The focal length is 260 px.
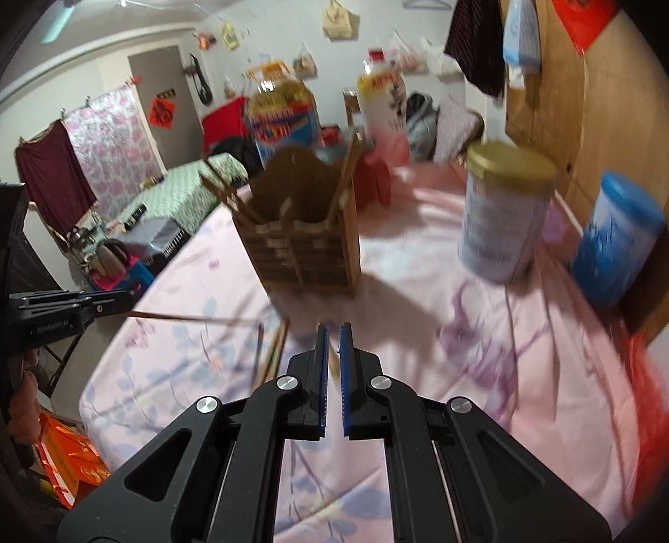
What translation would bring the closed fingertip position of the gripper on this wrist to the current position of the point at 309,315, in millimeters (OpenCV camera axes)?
(-36, 28, 213)

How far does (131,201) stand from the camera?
72.09 inches

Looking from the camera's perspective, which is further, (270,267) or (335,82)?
(335,82)

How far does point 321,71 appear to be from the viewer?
6.404 feet

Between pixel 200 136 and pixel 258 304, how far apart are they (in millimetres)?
3174

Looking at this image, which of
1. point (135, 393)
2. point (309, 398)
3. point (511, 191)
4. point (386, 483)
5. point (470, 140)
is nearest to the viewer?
point (309, 398)

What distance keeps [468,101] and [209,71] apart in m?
2.77

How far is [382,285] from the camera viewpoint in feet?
1.18

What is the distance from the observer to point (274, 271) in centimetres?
35.1

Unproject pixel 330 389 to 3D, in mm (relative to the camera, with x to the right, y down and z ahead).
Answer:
(-5, 135, 261)

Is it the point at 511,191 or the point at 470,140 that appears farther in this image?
the point at 470,140

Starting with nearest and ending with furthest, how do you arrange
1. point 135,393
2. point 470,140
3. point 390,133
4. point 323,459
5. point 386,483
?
point 386,483 → point 323,459 → point 135,393 → point 390,133 → point 470,140

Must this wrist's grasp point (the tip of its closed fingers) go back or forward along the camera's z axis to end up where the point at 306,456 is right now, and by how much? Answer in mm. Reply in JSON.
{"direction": "forward", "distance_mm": 79}

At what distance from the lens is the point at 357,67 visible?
1846mm

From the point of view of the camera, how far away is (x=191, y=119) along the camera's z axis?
7.767ft

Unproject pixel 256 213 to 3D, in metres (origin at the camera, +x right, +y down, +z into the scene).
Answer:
(-0.106, -0.072, 0.331)

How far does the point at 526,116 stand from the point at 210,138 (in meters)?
2.89

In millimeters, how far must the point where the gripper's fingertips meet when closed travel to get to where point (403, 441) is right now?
79

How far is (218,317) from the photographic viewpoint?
1.189ft

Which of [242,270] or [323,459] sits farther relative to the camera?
[242,270]

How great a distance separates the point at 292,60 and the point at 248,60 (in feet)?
1.70

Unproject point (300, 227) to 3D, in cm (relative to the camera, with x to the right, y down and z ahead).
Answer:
(-4.0, -4.5, 28.9)

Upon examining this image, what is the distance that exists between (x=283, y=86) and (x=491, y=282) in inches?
22.45

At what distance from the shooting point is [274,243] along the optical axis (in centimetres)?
31.3

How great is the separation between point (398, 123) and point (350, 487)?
23.51 inches

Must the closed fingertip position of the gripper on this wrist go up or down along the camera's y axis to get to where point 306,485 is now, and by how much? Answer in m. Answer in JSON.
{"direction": "down", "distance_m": 0.178}

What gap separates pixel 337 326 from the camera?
319 millimetres
